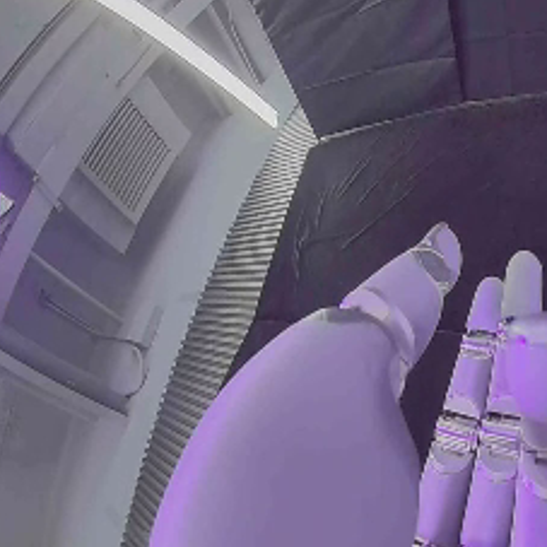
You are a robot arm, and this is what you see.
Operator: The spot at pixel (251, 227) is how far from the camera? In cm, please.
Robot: I'd say 152.9 centimetres.
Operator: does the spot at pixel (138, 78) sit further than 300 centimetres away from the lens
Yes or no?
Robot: No.
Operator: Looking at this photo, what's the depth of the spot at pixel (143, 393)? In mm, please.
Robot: Approximately 1565 millimetres.
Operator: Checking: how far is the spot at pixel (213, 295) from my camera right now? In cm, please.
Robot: About 149.3 centimetres from the camera.
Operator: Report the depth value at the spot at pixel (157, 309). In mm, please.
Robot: Roughly 1736 millimetres.
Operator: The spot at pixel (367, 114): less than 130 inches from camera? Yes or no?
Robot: Yes.
